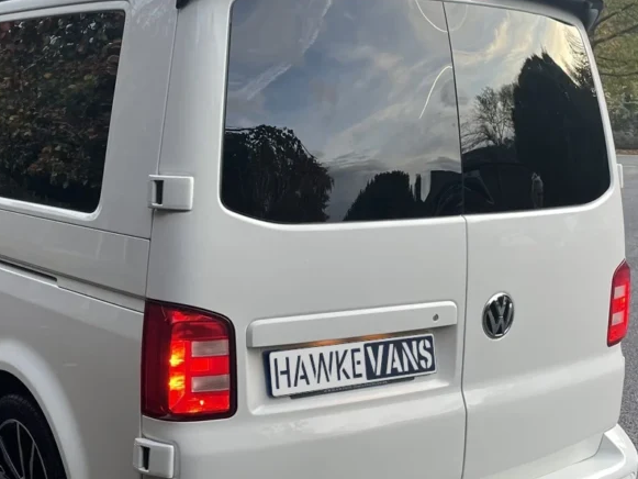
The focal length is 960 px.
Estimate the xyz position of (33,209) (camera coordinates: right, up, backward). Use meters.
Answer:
(-0.89, 0.09, -2.94)

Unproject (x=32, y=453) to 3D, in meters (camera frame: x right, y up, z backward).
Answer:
(-0.91, -0.68, -2.97)

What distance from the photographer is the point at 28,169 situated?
303 centimetres

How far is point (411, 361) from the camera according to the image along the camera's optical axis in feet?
8.90

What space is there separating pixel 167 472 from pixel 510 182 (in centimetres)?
135

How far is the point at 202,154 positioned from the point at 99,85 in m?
0.54

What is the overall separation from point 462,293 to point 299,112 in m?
0.71

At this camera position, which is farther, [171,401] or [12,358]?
[12,358]

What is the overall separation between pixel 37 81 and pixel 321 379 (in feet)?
4.52

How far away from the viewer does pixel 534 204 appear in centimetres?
303

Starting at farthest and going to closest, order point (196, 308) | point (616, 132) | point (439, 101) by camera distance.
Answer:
point (616, 132), point (439, 101), point (196, 308)

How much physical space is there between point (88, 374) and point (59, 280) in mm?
322

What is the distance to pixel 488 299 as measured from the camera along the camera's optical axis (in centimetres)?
286

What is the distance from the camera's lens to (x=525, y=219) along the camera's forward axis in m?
2.97

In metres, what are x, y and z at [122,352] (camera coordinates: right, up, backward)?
(-0.52, -0.30, -2.50)

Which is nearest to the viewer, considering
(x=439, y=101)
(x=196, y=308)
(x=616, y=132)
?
(x=196, y=308)

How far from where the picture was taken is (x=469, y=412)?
111 inches

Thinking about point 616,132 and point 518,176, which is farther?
point 616,132

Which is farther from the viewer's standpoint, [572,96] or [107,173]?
[572,96]

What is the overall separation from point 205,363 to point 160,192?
440mm

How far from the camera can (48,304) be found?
111 inches

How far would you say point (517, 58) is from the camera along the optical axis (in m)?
3.06

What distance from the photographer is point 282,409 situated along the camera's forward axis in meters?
2.47
